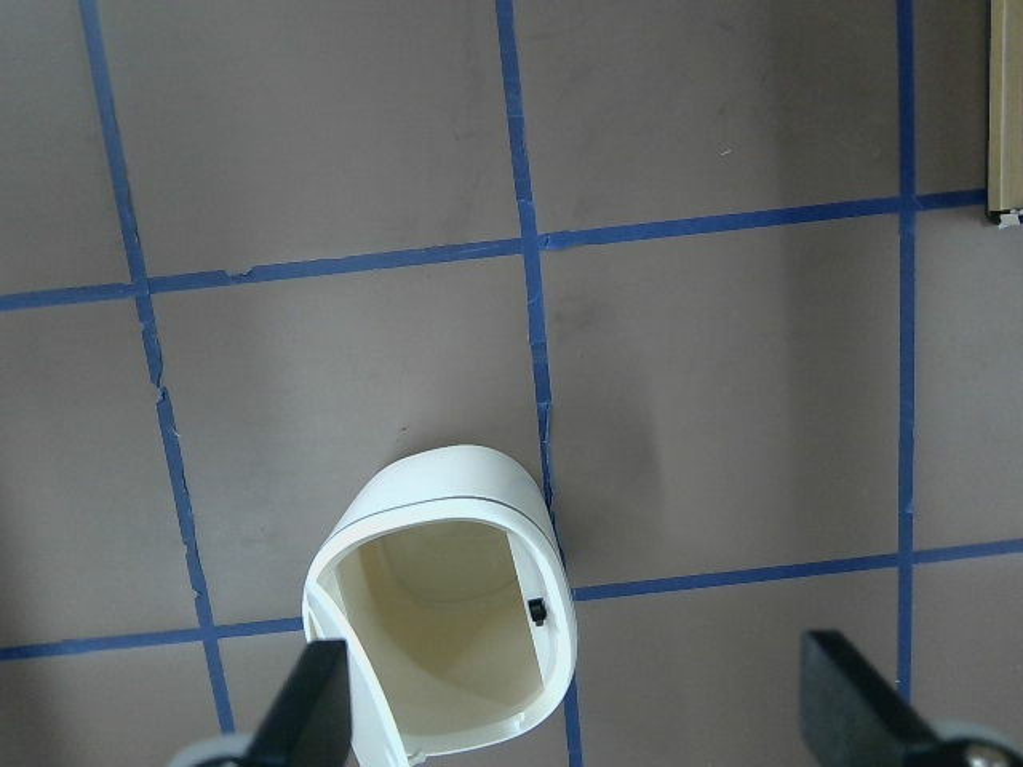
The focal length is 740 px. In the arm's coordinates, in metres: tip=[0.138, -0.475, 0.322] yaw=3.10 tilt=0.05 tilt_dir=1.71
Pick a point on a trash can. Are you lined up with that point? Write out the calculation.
Trash can: pixel (438, 579)
Going straight down, the gripper lands at: (531, 406)
Gap right in the image ~ -0.063 m
Gap up in the image ~ -0.115 m
Image right, in the arm's axes = (cos(yaw), sin(yaw)) = (cos(3.10), sin(3.10)) = (-0.999, 0.042)
Image up, in the arm's axes = (-sin(yaw), cos(yaw)) = (-0.042, -0.999)
Move = gap right * image right + gap up * image up = -0.063 * (-0.999, 0.042) + (-0.115) * (-0.042, -0.999) = (0.068, 0.112) m
Target = tip + move = (0.138, -0.475) + (0.068, 0.112) = (0.206, -0.363) m
Distance to move = sqrt(0.068**2 + 0.112**2) = 0.131 m
Lined up (within 0.02 m)? 0.131 >= 0.02, so no
